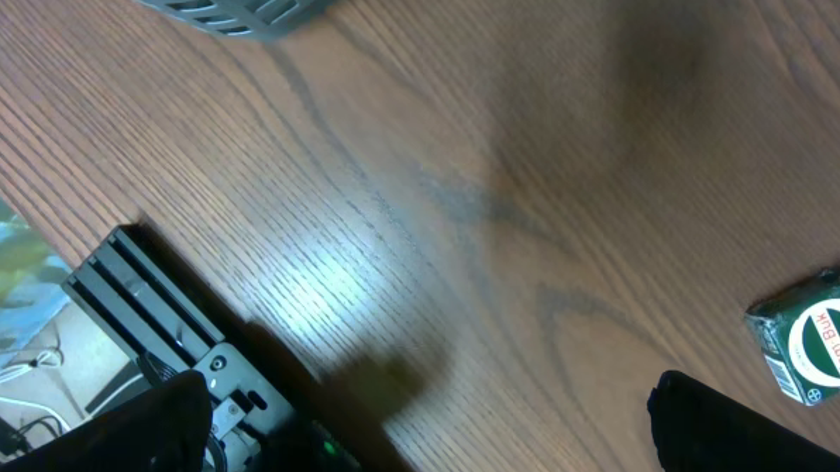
The axial distance from the jaws to the barcode is 15.9 cm.
The lateral shift required before the jaws line up with the barcode is 23.1 cm right.
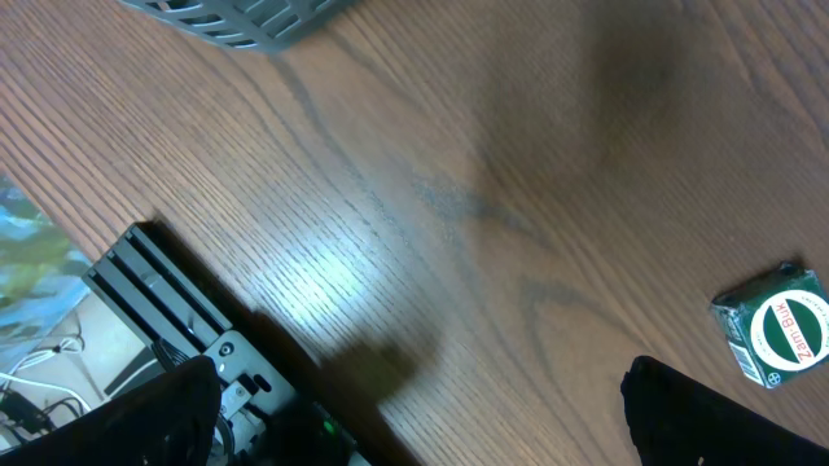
The axial distance from the jaws to the barcode is 15.9 cm.
The lateral shift required before the jaws line up with the barcode is 23.1 cm right.
